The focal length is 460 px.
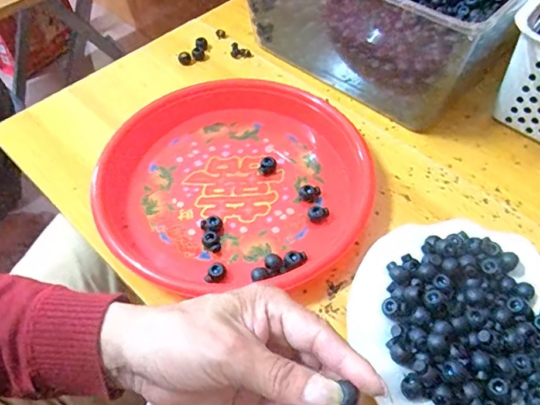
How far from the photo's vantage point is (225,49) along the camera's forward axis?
58.8 cm

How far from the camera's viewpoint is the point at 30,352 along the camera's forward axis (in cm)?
27.0

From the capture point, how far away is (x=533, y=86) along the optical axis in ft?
1.441

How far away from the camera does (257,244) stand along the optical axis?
410 mm

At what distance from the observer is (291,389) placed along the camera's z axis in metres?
0.237

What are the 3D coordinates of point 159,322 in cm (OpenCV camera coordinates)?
(-6.2, 6.7, 25.7)

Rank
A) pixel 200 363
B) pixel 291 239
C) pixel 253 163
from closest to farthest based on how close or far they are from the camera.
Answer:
pixel 200 363 → pixel 291 239 → pixel 253 163

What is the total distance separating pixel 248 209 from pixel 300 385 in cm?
21.5

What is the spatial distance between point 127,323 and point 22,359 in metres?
0.069

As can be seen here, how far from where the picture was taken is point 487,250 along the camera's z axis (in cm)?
37.2

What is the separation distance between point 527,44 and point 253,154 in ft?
0.907

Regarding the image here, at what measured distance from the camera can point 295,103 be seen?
49.1cm

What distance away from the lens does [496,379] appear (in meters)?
0.313

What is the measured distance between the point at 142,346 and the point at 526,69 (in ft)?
1.366

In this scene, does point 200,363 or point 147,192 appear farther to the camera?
point 147,192

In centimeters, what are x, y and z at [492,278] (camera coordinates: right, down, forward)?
(17.4, 5.9, 35.8)

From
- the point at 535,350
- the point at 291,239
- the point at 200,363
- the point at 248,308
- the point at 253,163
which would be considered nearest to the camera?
the point at 200,363

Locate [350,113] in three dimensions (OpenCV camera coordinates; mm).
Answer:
(90, -100, 512)

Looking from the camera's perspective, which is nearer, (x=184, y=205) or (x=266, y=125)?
(x=184, y=205)

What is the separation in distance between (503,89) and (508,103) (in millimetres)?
16

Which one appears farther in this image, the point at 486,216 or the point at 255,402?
the point at 486,216

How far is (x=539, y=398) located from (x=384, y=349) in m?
0.106

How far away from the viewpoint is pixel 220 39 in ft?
1.966
